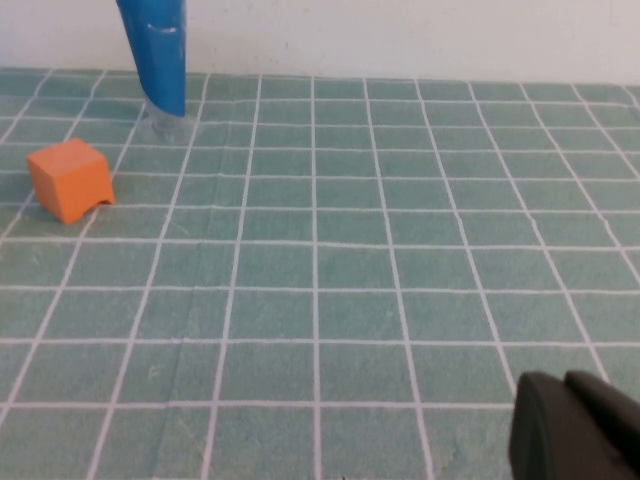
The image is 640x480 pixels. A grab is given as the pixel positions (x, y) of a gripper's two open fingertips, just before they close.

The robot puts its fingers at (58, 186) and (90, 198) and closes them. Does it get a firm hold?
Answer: No

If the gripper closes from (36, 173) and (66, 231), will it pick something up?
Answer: Yes

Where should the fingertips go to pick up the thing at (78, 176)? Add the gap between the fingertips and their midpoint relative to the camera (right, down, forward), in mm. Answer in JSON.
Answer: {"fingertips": [[12, 210], [116, 165]], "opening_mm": 76, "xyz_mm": [-165, -42, 410]}

